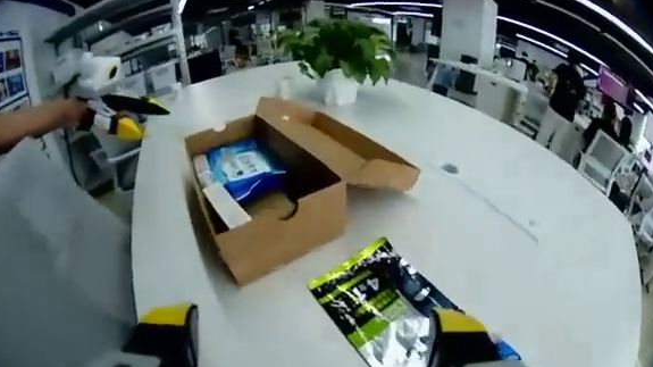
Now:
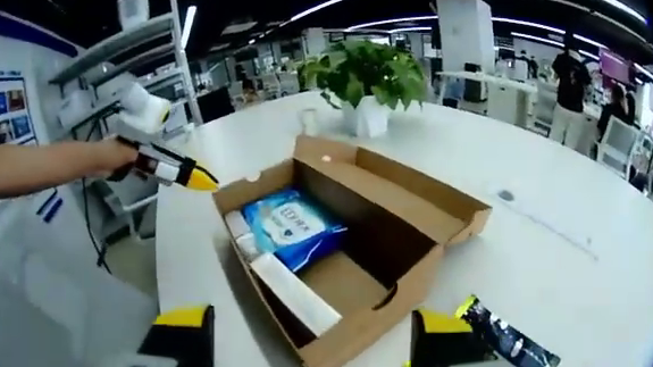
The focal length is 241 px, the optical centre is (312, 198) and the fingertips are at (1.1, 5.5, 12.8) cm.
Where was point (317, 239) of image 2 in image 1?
[260, 177]
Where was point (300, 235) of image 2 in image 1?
[248, 174]
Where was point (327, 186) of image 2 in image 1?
[276, 138]
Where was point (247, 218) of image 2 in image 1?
[210, 160]
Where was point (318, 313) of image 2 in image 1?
[240, 220]
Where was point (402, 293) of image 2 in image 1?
[307, 214]
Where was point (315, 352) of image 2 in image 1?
[229, 245]
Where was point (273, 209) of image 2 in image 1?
[233, 155]
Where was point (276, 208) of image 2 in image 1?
[236, 155]
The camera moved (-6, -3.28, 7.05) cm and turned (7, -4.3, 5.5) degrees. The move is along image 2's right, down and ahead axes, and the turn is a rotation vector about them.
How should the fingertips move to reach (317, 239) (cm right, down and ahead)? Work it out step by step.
Match in image 1: (260, 177)
Lens distortion: small
Corrected for the turn = (260, 177) rotated by (-7, 4.3, -5.5) degrees = (278, 211)
Shift in x = 278 - 317 = -39 px
Pixels from centre = 278 - 312 = -34 px
Depth = (focal length · move right - pixels from centre · move ahead) / shift = (241 · (-6) - (-34) · 7.05) / (-39) = (-1446 - (-239.7)) / (-39) = -1206.3 / (-39) = 30.9 cm
Right of the camera = (x - centre x) · depth / focal length = (317 - 312) · 30.9 / 241 = 0.6 cm
Down from the camera = (y - centre y) · depth / focal length = (239 - 198) · 30.9 / 241 = 5.3 cm
From the fingertips = (right, down, depth) - fingertips = (0.6, 5.3, 30.9) - (1.1, 5.5, 12.8) = (-0.5, -0.2, 18.1) cm
Would the fingertips close on that exact spot? no
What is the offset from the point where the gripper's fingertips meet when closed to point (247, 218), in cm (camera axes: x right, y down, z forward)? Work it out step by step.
Match in image 1: (210, 160)
Lens distortion: too large to triangulate
Depth ≈ 36.9 cm
Right of the camera ≈ -10.3 cm
Down from the camera ≈ 3.2 cm
From the fingertips = (right, down, depth) - fingertips = (-10.3, 3.2, 36.9) - (1.1, 5.5, 12.8) = (-11.4, -2.3, 24.1) cm
Would the fingertips close on that exact spot? no
